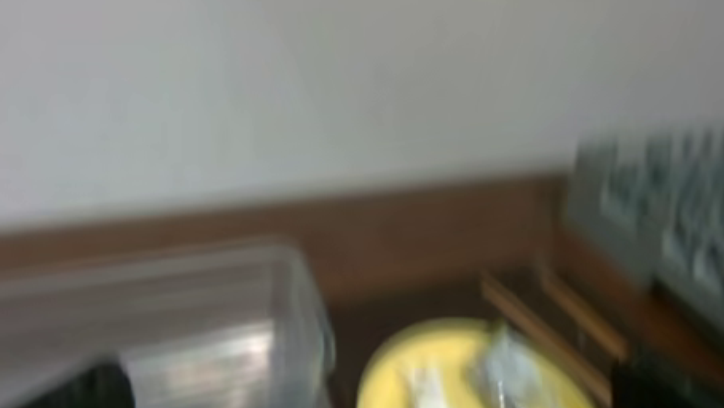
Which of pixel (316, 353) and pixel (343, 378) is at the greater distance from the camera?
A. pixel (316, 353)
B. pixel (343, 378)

B. pixel (343, 378)

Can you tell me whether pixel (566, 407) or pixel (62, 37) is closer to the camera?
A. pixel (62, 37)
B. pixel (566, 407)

B. pixel (566, 407)

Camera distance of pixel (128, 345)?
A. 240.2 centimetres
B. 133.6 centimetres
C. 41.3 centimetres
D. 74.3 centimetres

C. 41.3 centimetres

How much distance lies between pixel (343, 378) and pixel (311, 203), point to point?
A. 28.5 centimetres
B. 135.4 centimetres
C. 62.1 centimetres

A. 28.5 centimetres

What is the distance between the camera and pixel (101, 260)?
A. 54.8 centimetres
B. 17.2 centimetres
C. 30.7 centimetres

A. 54.8 centimetres

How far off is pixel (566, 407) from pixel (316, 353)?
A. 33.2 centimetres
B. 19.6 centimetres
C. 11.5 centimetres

B. 19.6 centimetres

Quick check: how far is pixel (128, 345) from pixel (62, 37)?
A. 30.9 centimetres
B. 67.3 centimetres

A. 30.9 centimetres

